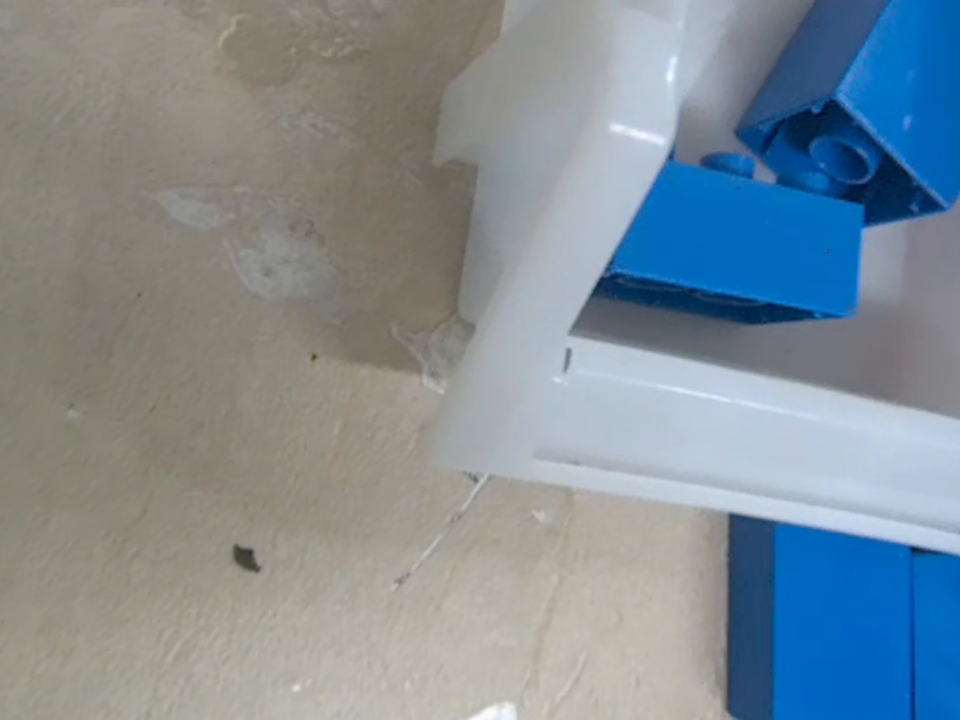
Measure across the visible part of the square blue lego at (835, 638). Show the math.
Actual span ~ 3.5 cm
Endpoints: (727, 636), (908, 640)
Apparent span = sqrt((908 - 727)**2 + (640 - 636)**2) = 181 px
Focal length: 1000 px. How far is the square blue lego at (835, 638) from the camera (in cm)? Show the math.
Distance = focal length * actual span / apparent span = 1000 * 3.5 / 181 = 19.3 cm
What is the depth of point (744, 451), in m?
0.160
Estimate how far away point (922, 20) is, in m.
0.185
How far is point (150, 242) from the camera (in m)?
0.173
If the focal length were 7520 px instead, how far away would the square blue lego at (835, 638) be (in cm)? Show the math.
Distance = focal length * actual span / apparent span = 7520 * 3.5 / 181 = 145.4 cm
